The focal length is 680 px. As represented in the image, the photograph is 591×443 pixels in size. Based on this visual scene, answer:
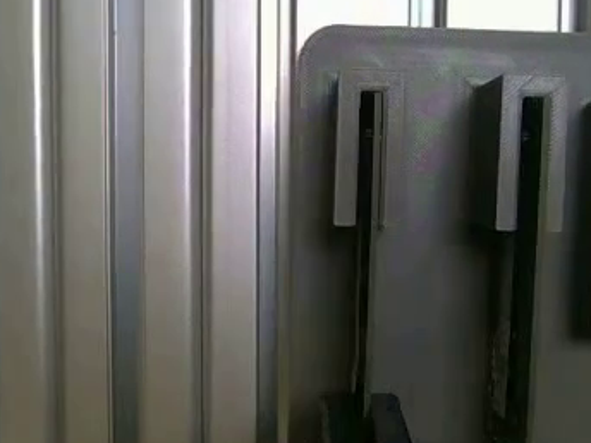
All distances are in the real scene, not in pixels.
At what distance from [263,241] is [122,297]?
0.041 m

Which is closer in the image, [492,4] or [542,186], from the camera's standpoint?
[542,186]

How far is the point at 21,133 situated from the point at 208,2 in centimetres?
6.1

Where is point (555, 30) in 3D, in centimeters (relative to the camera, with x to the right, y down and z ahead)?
(6.8, -5.0, 17.7)

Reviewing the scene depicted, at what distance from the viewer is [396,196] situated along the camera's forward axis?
0.560 ft

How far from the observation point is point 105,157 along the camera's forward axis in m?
0.181

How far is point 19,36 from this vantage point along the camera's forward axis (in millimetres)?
180

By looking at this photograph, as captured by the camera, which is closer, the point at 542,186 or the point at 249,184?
the point at 542,186

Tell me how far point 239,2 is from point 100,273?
8.1cm

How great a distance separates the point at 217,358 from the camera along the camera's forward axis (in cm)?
18.2

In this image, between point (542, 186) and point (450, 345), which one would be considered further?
point (450, 345)

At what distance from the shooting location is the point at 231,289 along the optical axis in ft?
0.594

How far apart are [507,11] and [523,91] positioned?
0.038 metres

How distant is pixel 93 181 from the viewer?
18.1cm

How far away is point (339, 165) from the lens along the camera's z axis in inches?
6.16

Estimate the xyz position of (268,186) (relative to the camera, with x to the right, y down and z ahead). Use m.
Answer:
(-0.007, -0.009, 0.180)

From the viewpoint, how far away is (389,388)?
17.3 cm

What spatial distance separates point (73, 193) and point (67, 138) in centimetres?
1.5

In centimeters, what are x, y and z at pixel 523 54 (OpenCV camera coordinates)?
(5.8, -4.2, 17.0)

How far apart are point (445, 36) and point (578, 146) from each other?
1.71 inches

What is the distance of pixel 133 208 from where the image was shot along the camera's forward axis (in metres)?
0.182
